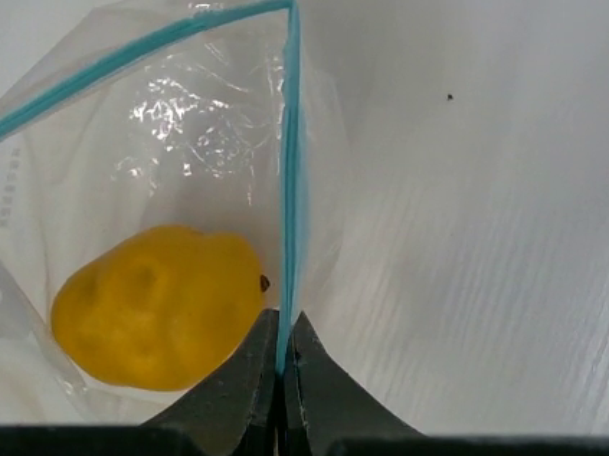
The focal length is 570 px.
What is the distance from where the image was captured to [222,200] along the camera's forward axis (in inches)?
10.23

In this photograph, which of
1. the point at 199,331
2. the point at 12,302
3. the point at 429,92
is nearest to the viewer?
the point at 199,331

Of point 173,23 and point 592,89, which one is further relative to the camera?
point 173,23

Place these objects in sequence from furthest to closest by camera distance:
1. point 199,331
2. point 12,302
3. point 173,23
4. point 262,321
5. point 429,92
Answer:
point 12,302, point 173,23, point 429,92, point 199,331, point 262,321

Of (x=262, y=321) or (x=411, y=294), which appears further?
(x=411, y=294)

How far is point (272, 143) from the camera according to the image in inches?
9.95

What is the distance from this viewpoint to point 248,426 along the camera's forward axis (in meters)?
0.07

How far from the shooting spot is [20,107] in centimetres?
29.7

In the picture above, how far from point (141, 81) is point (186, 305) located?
0.12 metres

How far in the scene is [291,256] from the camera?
24.7 cm

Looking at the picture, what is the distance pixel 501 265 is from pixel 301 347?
0.14 meters

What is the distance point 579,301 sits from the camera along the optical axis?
0.21 metres

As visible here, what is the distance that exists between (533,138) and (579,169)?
0.067ft

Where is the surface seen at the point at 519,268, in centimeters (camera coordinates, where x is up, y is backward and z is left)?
(-1.6, -22.1, -8.4)

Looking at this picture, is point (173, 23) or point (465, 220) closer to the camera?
point (465, 220)

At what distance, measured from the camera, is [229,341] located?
21.7 centimetres

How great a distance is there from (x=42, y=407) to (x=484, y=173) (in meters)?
0.26

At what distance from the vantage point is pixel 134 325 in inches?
8.28

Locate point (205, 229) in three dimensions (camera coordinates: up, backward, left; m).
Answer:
(-0.001, -0.264, 0.046)

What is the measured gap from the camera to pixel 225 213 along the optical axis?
0.851ft

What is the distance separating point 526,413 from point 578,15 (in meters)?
0.15

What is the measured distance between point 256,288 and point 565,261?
0.394 feet

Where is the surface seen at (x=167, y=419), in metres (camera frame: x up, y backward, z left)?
(-0.027, -0.079, 0.019)
